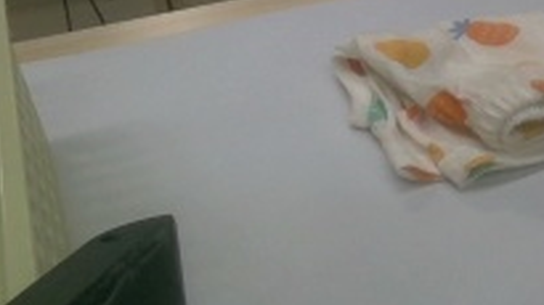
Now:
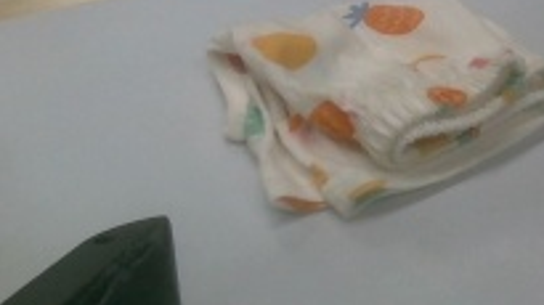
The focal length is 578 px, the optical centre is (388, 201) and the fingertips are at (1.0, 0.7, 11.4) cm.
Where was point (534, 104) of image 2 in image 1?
out of view
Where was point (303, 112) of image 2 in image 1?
[421, 102]
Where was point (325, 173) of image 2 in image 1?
[441, 151]
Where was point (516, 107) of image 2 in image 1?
out of view
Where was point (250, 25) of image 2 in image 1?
[372, 34]
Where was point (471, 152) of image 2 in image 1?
out of view
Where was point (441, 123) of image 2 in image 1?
out of view
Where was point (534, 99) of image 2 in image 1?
out of view
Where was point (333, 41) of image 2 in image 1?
[441, 49]
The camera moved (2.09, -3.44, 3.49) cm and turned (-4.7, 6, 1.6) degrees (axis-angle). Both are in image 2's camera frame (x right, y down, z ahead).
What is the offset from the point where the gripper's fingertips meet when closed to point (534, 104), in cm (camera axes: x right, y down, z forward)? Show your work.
In image 1: out of view, so can't triangulate
Estimated depth: about 26.2 cm
Right of the camera = (x - centre x) * depth / focal length = (534 - 388) * 26.2 / 578 = 6.6 cm
Down from the camera = (y - centre y) * depth / focal length = (104 - 201) * 26.2 / 578 = -4.4 cm
Offset = (right, down, depth) - fingertips = (6.6, -4.4, 26.2) - (1.0, 0.7, 11.4) = (5.6, -5.1, 14.8) cm
Between the fingers? no
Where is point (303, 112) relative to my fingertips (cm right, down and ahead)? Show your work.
In image 1: (421, 102)
Lens distortion: small
With the camera's turn undone = (421, 102) rotated by (4.7, -6, -1.6) degrees = (357, 52)
Shift in y = 52 - 112 = -60 px
Pixels from centre = 52 - 201 = -149 px
Depth = (focal length * move down - pixels from centre * move ahead) / shift = (578 * (-3.44) - (-149) * 3.49) / (-60) = (-1988.32 - (-520.01)) / (-60) = -1468.31 / (-60) = 24.5 cm
Right of the camera = (x - centre x) * depth / focal length = (303 - 388) * 24.5 / 578 = -3.6 cm
Down from the camera = (y - centre y) * depth / focal length = (112 - 201) * 24.5 / 578 = -3.8 cm
Offset = (right, down, depth) - fingertips = (-3.6, -3.8, 24.5) - (1.0, 0.7, 11.4) = (-4.6, -4.5, 13.1) cm
Between the fingers? no
